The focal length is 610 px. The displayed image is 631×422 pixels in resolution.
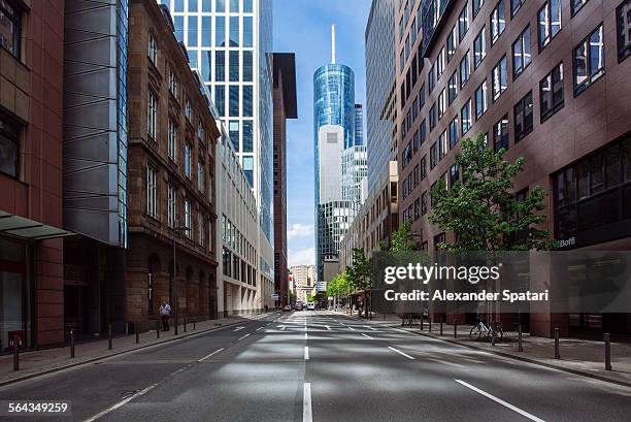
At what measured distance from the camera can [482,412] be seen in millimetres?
9922

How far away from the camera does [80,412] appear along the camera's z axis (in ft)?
33.1

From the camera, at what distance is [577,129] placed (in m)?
25.7

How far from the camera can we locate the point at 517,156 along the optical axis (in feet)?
107

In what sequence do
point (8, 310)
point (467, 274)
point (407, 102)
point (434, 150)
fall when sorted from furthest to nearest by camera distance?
point (407, 102)
point (434, 150)
point (467, 274)
point (8, 310)

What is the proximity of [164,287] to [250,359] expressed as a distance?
24.0m

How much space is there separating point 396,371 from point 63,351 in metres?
13.1

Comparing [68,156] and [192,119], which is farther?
[192,119]

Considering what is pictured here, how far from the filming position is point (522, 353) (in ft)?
65.9

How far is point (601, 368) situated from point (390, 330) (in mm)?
23100

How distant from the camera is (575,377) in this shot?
14820 millimetres

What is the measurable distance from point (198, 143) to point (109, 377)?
1718 inches

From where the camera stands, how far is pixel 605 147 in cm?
2380

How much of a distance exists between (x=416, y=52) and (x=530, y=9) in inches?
1210

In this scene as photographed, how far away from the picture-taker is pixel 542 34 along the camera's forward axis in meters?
29.8

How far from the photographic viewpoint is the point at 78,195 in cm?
2830

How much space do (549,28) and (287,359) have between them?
20.8m

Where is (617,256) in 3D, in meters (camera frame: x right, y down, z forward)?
(13.02, 1.96, 26.19)

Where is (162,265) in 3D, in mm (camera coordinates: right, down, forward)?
(-10379, 3704, 41125)

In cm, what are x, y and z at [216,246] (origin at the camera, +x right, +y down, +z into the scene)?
(-1072, 378, 6538)

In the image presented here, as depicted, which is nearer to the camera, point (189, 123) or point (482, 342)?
point (482, 342)

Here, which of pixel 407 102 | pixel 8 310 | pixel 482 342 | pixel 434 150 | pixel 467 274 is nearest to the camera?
pixel 8 310

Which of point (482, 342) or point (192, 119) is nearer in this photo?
point (482, 342)
